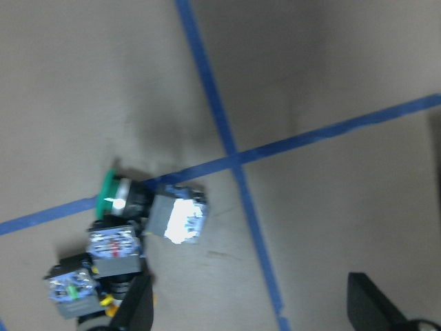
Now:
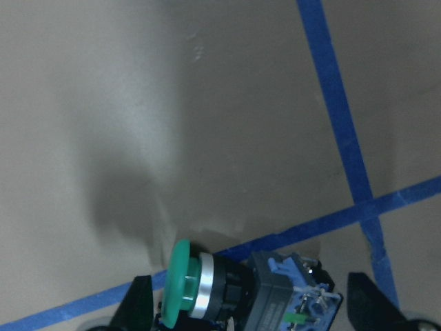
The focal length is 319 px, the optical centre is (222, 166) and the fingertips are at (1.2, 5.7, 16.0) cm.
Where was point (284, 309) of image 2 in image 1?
[171, 212]
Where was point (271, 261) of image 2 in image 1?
[168, 186]
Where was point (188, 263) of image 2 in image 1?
[111, 181]
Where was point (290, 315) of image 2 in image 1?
[175, 215]
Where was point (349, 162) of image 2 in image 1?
[221, 127]
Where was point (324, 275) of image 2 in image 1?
[205, 199]
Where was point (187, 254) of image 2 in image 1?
[112, 176]
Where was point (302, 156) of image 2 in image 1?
[191, 121]
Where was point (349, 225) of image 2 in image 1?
[223, 170]
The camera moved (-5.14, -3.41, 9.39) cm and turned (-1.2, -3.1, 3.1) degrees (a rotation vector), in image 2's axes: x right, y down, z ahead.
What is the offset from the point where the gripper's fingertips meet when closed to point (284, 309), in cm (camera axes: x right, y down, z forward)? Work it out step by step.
Same point in image 1: (171, 212)
Lens distortion: small
With the camera's turn undone = (171, 212) rotated by (1.2, 3.1, -3.1) degrees = (191, 207)
Disparity in y = 207 - 309 = -102 px
Pixels from centre = 207 - 166 = 41 px
Depth = (focal length * move down - pixels from centre * move ahead) / disparity = (319 * (-3.41) - 41 * 9.39) / (-102) = (-1087.79 - 384.99) / (-102) = -1472.78 / (-102) = 14.4 cm
Right of the camera = (x - centre x) * depth / focal length = (284 - 222) * 14.4 / 319 = 2.8 cm
Down from the camera = (y - centre y) * depth / focal length = (309 - 166) * 14.4 / 319 = 6.5 cm
From the fingertips = (right, down, depth) - fingertips = (2.8, 6.5, 14.4) - (1.2, 5.7, 16.0) = (1.6, 0.8, -1.6) cm
Is that point where the fingertips would close? yes
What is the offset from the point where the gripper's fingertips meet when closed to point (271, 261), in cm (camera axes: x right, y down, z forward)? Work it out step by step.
Same point in image 1: (168, 186)
Lens distortion: small
With the camera's turn undone = (168, 186) rotated by (1.2, 3.1, -3.1) degrees = (187, 182)
Disparity in x = 187 - 271 = -84 px
Pixels from centre = 187 - 222 = -35 px
Depth = (focal length * move right - pixels from centre * move ahead) / disparity = (319 * (-5.14) - (-35) * 9.39) / (-84) = (-1639.66 - (-328.65)) / (-84) = -1311.01 / (-84) = 15.6 cm
Right of the camera = (x - centre x) * depth / focal length = (271 - 222) * 15.6 / 319 = 2.4 cm
Down from the camera = (y - centre y) * depth / focal length = (261 - 166) * 15.6 / 319 = 4.6 cm
From the fingertips = (right, down, depth) - fingertips = (2.4, 4.6, 15.6) - (1.2, 5.7, 16.0) = (1.2, -1.1, -0.4) cm
Is that point where the fingertips would close? maybe
